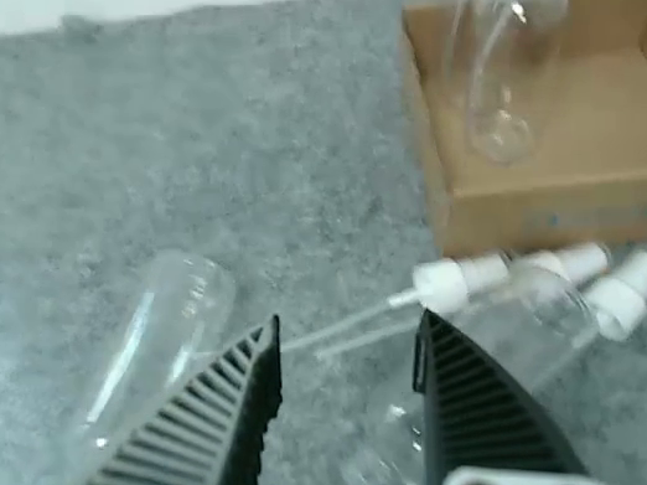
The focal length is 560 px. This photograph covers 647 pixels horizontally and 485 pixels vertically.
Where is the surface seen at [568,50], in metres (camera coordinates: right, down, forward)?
(0.155, -0.121, 0.349)

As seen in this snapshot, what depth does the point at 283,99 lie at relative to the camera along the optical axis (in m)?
0.367

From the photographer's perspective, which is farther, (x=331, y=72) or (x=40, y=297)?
(x=331, y=72)

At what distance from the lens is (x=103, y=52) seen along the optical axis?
1.403ft

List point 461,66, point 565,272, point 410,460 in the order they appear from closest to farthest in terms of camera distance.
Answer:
point 410,460 → point 565,272 → point 461,66

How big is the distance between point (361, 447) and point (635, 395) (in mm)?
113

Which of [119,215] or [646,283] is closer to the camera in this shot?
[646,283]

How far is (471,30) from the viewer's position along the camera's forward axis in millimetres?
331

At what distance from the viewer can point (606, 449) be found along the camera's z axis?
8.46 inches

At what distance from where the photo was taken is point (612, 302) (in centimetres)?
23.3

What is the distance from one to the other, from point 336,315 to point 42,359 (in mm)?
143

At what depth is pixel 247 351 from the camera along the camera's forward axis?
0.115m

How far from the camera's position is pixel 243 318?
0.895 ft

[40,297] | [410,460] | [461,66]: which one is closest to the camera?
[410,460]

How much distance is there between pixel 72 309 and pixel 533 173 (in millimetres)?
252

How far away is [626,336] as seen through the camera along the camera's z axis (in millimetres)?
236

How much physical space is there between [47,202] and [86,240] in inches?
1.75

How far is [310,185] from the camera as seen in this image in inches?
12.55

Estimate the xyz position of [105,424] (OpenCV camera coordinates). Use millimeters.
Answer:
(-96, 80, 251)

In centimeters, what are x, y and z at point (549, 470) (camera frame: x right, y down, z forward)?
(3.2, 3.2, 7.8)

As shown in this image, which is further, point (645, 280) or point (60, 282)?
point (60, 282)

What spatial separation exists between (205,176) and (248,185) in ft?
0.095

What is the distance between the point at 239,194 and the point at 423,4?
152 mm
